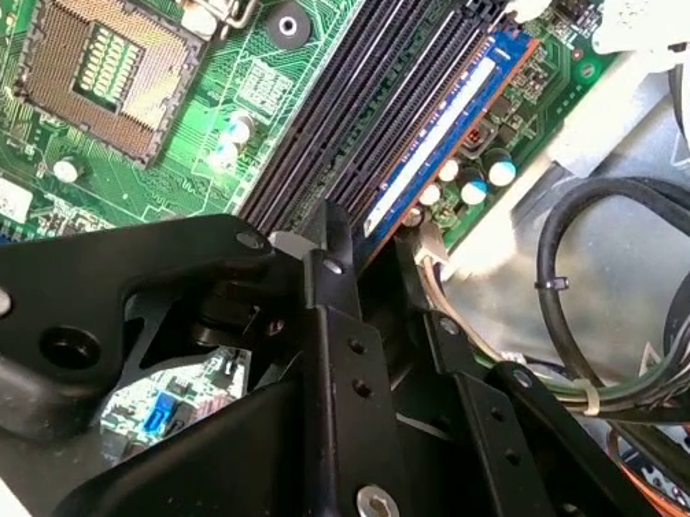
Question: Find the ram and give the pixel.
Answer: (446, 135)

Question: depth check: the CPU socket near (104, 66) beyond the surface at (209, 490)? (Y/N)
Answer: Y.

Question: How far does the camera sit from the green motherboard near (247, 92) (centimeters)? Round it.
Answer: 16 cm.

